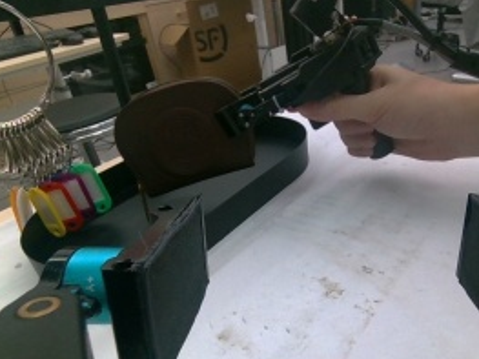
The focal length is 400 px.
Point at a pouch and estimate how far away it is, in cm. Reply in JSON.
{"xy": [177, 135], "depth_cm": 32.2}
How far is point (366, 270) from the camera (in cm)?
28.0
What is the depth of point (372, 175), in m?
0.393
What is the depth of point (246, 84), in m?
2.744
